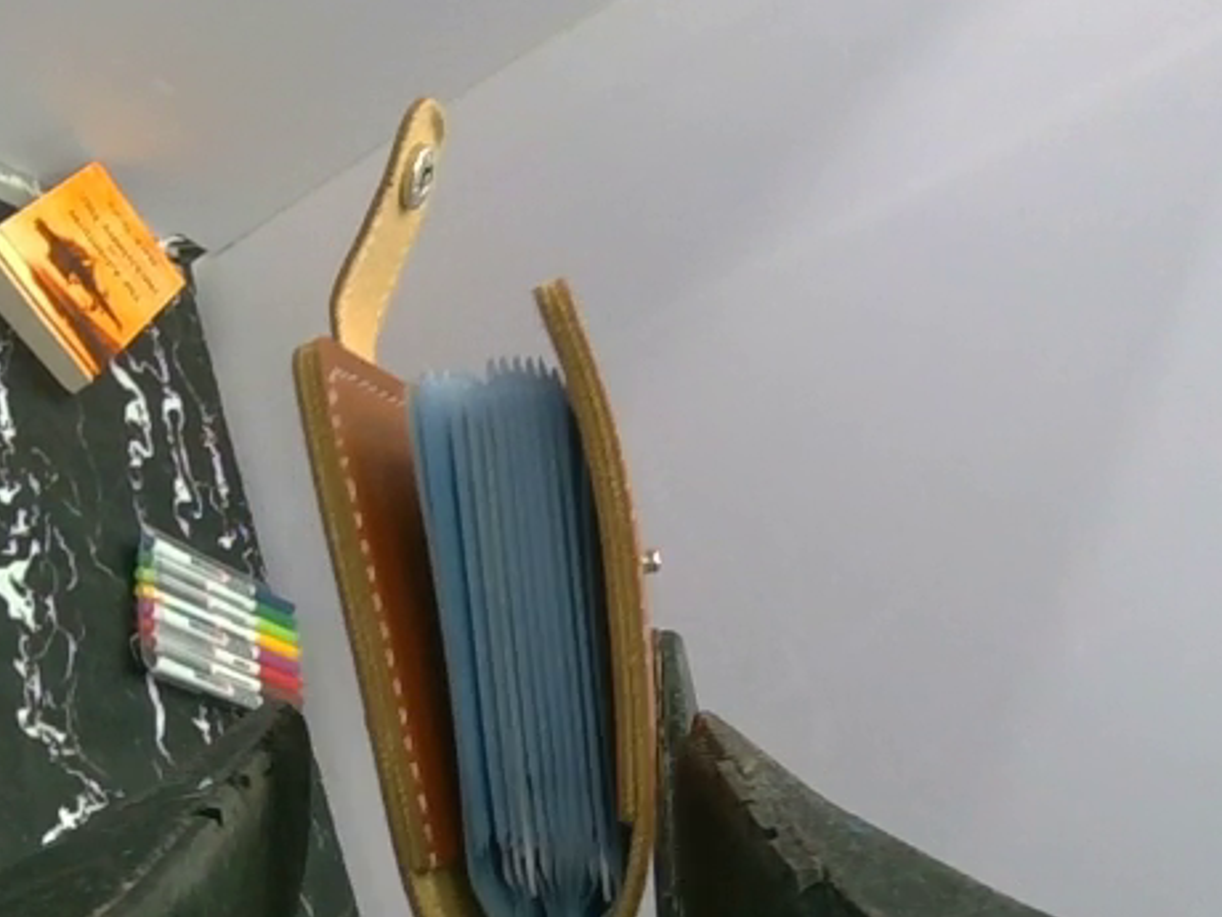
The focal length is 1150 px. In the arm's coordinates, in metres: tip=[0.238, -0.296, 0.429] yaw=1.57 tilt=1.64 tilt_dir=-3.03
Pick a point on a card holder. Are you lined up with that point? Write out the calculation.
Card holder: pixel (593, 740)
Going straight down, the gripper lands: left of the picture
Error right in the picture ≈ -0.016 m, ignoring height (the point only appears right of the landing spot because of the viewpoint)
Error up in the picture ≈ -0.022 m
Picture right, in the arm's axes = (cos(yaw), sin(yaw)) = (cos(1.57), sin(1.57)) = (0.001, 1.000)
Picture up, in the arm's axes = (-sin(yaw), cos(yaw)) = (-1.000, 0.001)
Move = error right × picture right + error up × picture up = -0.016 × (0.001, 1.000) + (-0.022) × (-1.000, 0.001) = (0.022, -0.016) m
Target = tip + move = (0.238, -0.296) + (0.022, -0.016) = (0.260, -0.312) m
Length of the move = √(0.022² + (-0.016)²) = 0.027 m
Lined up (within 0.02 m)? 0.027 ≥ 0.02, so no
